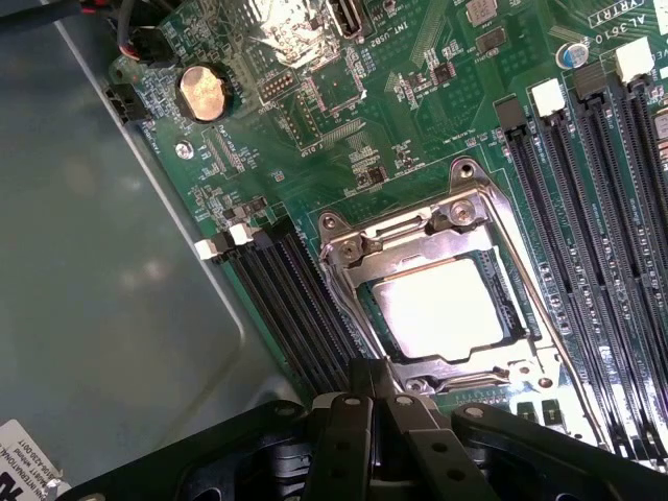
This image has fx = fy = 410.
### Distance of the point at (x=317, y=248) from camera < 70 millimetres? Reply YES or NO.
NO

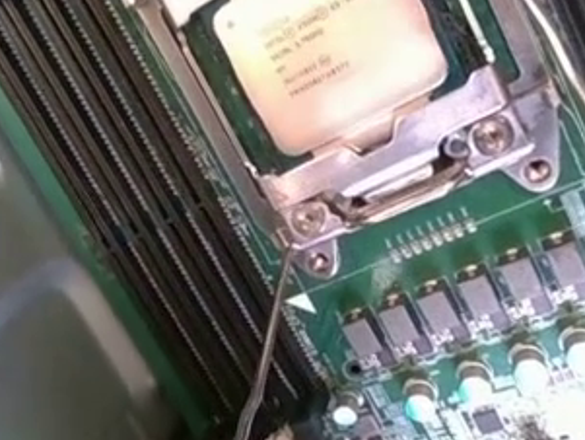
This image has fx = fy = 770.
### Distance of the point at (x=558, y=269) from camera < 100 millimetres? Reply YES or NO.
NO

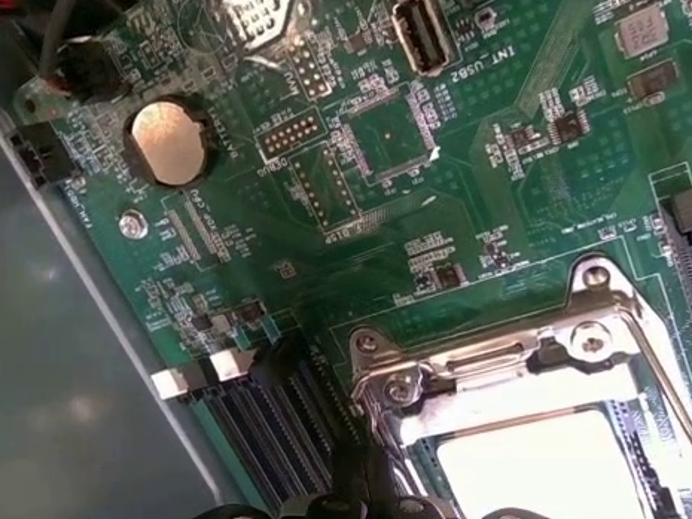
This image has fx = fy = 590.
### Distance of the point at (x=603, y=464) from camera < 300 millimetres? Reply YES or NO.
YES

